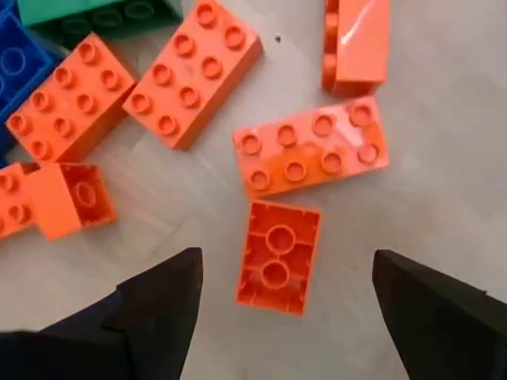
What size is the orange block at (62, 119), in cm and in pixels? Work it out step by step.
Physical size: about 6.0 cm
Opposite edges: (30, 152), (120, 61)
Apparent size = sqrt((120 - 30)^2 + (152 - 61)^2) = 128 px
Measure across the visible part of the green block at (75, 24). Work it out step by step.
Physical size: about 6.2 cm
Opposite edges: (24, 24), (169, 24)
Apparent size = 169 - 24 = 145 px
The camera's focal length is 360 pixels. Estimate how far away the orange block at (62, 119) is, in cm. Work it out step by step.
Depth = focal length * physical size / apparent size = 360 * 6.0 / 128 = 16.9 cm
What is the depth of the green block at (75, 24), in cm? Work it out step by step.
Depth = focal length * physical size / apparent size = 360 * 6.2 / 145 = 15.4 cm
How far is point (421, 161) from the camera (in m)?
0.164
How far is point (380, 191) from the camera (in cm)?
16.7
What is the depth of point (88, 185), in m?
0.166
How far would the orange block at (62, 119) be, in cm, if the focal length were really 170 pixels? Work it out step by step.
Depth = focal length * physical size / apparent size = 170 * 6.0 / 128 = 8.0 cm
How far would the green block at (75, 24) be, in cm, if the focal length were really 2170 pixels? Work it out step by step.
Depth = focal length * physical size / apparent size = 2170 * 6.2 / 145 = 92.8 cm
